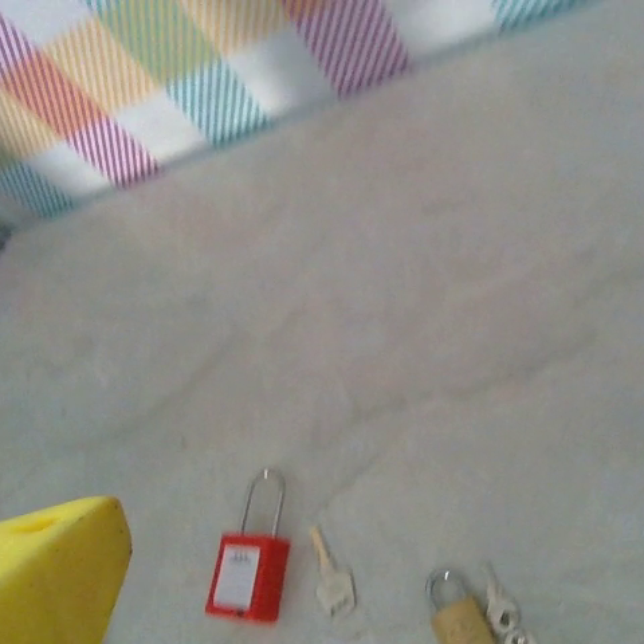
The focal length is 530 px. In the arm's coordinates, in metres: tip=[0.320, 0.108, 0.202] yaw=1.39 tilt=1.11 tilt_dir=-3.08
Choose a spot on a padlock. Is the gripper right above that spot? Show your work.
Padlock: pixel (247, 582)
Spot straight below the gripper: (572, 616)
Error right in the image ~ -0.171 m
Error up in the image ~ 0.023 m
Image right, in the arm's axes = (cos(yaw), sin(yaw)) = (cos(1.39), sin(1.39)) = (0.180, 0.984)
Image up, in the arm's axes = (-sin(yaw), cos(yaw)) = (-0.984, 0.180)
Move = error right * image right + error up * image up = -0.171 * (0.180, 0.984) + 0.023 * (-0.984, 0.180) = (-0.053, -0.164) m
Target = tip + move = (0.320, 0.108) + (-0.053, -0.164) = (0.267, -0.056) m
Distance to move = sqrt((-0.053)**2 + (-0.164)**2) = 0.172 m
Lined up (within 0.02 m)? 0.172 >= 0.02, so no
